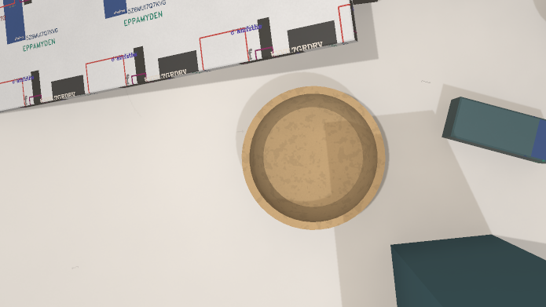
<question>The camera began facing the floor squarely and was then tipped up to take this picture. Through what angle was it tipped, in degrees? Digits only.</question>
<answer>4</answer>
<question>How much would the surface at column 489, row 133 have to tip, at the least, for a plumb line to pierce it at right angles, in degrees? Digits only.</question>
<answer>0</answer>
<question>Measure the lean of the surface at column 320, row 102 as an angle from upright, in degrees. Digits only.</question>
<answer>22</answer>
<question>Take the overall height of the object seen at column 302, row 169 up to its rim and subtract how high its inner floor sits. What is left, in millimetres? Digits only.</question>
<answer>18</answer>
